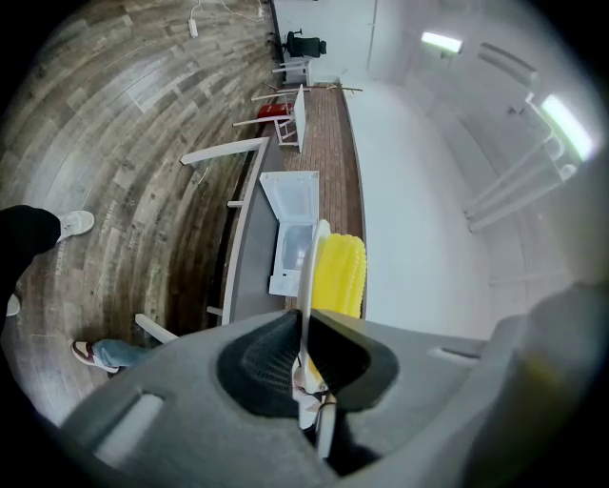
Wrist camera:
In this image, the depth of the spot at pixel column 208, row 325 is roughly 1142 millimetres.
The range from the camera to the spot at pixel column 291, row 201 is 683 millimetres.
Looking through the camera, the spot at pixel column 422, row 180 is about 1276 millimetres away.
Measured from the camera, the spot at pixel column 413, row 301 is 988 millimetres away.
The spot at pixel column 423, row 276 has a depth from the camera of 1030 millimetres.
The spot at pixel column 401, row 270 sits 1068 millimetres from the camera.
The range from the camera to the spot at pixel column 196, row 313 is 1021 millimetres.
The estimated distance from the spot at pixel column 196, row 313 to the spot at pixel column 423, row 276 is 2026 millimetres.
